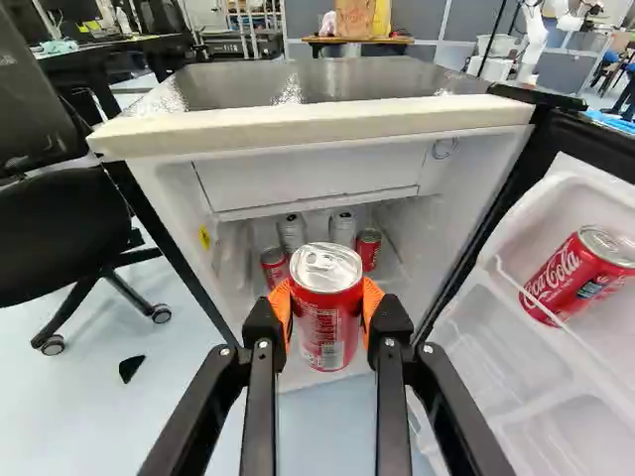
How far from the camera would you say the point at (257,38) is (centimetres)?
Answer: 462.1 centimetres.
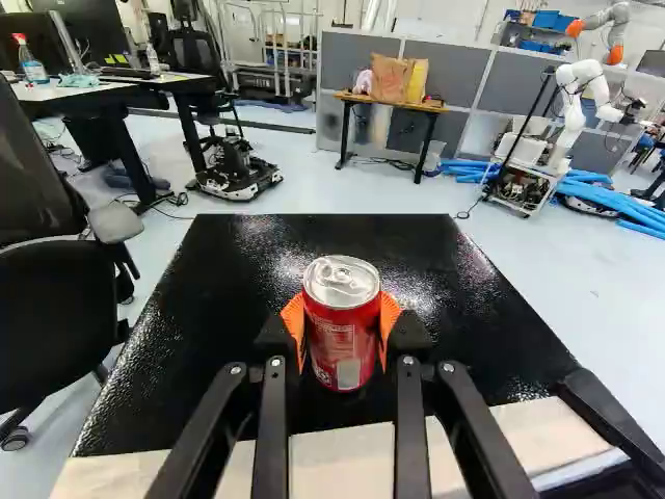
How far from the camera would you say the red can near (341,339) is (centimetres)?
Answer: 17.1 centimetres.
